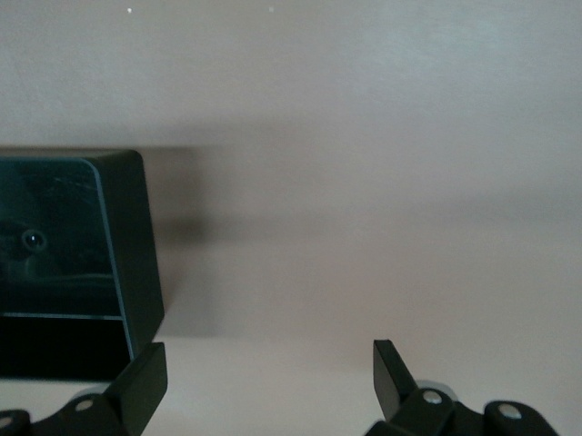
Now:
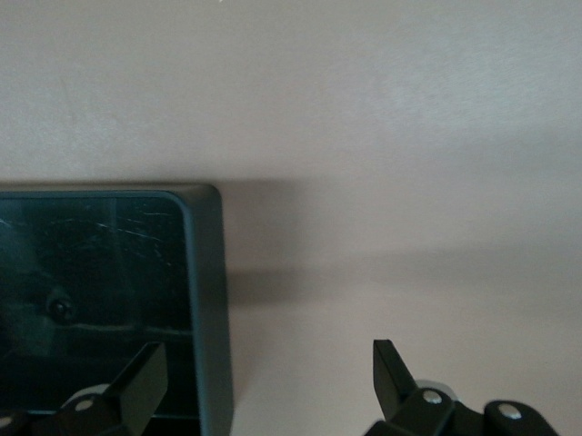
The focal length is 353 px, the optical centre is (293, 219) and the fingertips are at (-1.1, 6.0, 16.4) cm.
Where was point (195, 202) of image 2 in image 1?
[107, 166]
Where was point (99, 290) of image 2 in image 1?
[60, 226]
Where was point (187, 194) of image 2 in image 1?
[101, 161]
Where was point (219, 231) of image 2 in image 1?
[141, 186]
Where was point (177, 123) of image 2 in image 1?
[106, 104]
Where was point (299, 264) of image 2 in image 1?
[212, 216]
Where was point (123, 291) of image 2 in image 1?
[77, 227]
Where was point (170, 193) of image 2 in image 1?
[87, 159]
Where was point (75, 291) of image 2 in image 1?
[43, 227]
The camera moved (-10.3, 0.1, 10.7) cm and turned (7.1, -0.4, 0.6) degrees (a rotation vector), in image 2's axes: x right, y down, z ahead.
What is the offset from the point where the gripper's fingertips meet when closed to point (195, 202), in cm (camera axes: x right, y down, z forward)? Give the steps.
In image 1: (107, 166)
Lens distortion: small
Without the rotation = (107, 166) rotated by (-7.1, 0.4, -0.6) degrees = (112, 212)
Shift in x = 112 - 195 = -83 px
Pixels from centre = 112 - 293 = -181 px
Depth = (focal length * move right - pixels from centre * move ahead) / shift = (353 * (-10.3) - (-181) * 10.7) / (-83) = (-3635.9 - (-1936.7)) / (-83) = -1699.2 / (-83) = 20.5 cm
Right of the camera = (x - centre x) * depth / focal length = (195 - 293) * 20.5 / 353 = -5.7 cm
Down from the camera = (y - centre y) * depth / focal length = (202 - 219) * 20.5 / 353 = -1.0 cm
Offset = (right, down, depth) - fingertips = (-5.7, -1.0, 20.5) - (-1.1, 6.0, 16.4) = (-4.6, -7.0, 4.1) cm
If I closed now, would that point be between the fingertips? no
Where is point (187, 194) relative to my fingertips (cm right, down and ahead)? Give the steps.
In image 1: (101, 161)
Lens distortion: small
Without the rotation = (101, 161) rotated by (-7.1, 0.4, -0.6) degrees = (106, 207)
Shift in x = 106 - 187 = -81 px
Pixels from centre = 106 - 293 = -187 px
Depth = (focal length * move right - pixels from centre * move ahead) / shift = (353 * (-10.3) - (-187) * 10.7) / (-81) = (-3635.9 - (-2000.9)) / (-81) = -1635 / (-81) = 20.2 cm
Right of the camera = (x - centre x) * depth / focal length = (187 - 293) * 20.2 / 353 = -6.1 cm
Down from the camera = (y - centre y) * depth / focal length = (194 - 219) * 20.2 / 353 = -1.4 cm
Offset = (right, down, depth) - fingertips = (-6.1, -1.4, 20.2) - (-1.1, 6.0, 16.4) = (-5.0, -7.4, 3.8) cm
If I closed now, would that point be between the fingertips? no
